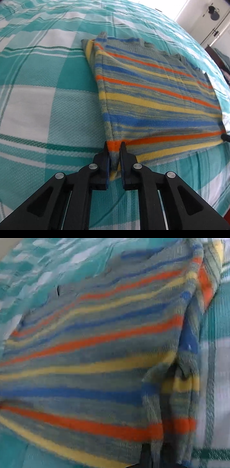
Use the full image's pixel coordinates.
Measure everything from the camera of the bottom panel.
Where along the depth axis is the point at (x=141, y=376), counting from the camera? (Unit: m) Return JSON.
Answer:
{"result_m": 0.129}
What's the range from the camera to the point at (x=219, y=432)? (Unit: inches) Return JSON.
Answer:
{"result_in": 3.0}
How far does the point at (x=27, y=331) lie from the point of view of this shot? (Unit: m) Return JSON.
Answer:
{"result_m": 0.345}
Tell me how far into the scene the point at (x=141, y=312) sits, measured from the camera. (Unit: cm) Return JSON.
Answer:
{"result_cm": 16.2}
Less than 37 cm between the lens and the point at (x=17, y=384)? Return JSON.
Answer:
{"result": true}
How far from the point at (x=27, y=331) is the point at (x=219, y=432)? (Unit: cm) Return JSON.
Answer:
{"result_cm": 35.1}
